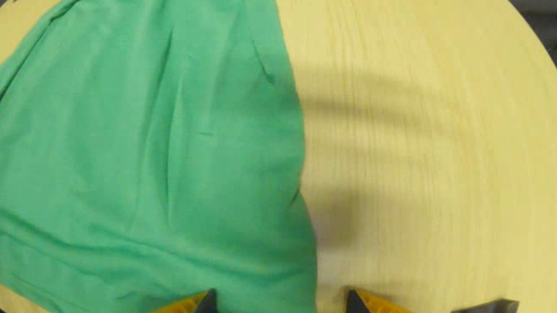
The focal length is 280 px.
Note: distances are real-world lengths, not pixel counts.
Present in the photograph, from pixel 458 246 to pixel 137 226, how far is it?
18.9 centimetres

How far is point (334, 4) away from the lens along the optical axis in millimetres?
194

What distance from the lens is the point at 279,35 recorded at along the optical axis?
175mm

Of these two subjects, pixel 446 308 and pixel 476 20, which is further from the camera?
pixel 476 20

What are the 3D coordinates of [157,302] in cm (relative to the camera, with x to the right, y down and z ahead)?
(-6.8, 8.9, 11.9)

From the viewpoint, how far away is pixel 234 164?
0.143 meters

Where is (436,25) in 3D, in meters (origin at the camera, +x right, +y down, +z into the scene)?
(0.143, -0.141, 0.193)

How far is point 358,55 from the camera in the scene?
17.4 cm

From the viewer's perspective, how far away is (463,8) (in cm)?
21.2

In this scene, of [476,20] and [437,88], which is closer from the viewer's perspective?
[437,88]

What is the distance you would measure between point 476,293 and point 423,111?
0.144m

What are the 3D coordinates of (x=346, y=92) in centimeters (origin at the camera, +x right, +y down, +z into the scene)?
(4.2, -4.6, 16.3)

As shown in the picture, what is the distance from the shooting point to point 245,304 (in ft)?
0.397

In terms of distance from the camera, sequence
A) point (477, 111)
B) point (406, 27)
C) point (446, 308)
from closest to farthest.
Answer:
point (446, 308)
point (477, 111)
point (406, 27)

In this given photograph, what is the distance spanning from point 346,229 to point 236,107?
0.098 metres

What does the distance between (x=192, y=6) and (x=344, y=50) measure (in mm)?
129

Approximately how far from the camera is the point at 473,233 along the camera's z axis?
13.5cm

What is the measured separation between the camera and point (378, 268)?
13.0 cm

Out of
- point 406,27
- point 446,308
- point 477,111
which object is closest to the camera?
point 446,308

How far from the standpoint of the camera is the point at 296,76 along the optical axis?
0.544ft

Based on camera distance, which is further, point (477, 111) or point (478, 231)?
point (477, 111)

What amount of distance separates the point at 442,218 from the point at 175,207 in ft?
0.502

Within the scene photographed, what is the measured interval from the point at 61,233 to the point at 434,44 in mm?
315
